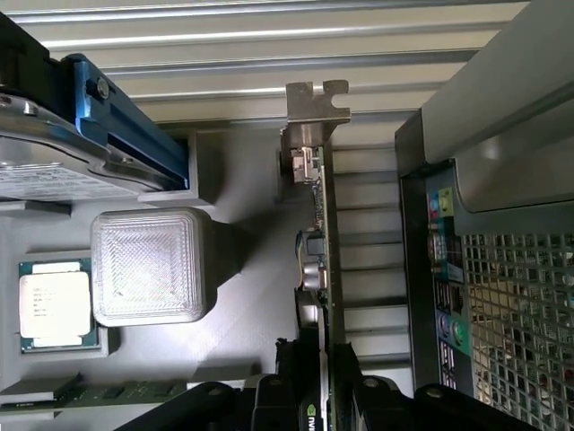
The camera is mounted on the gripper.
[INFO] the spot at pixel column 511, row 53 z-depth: 11cm
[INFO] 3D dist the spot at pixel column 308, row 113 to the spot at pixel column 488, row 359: 13cm
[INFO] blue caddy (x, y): column 117, row 117
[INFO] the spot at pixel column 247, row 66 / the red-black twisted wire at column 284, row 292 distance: no red-black twisted wire in this image
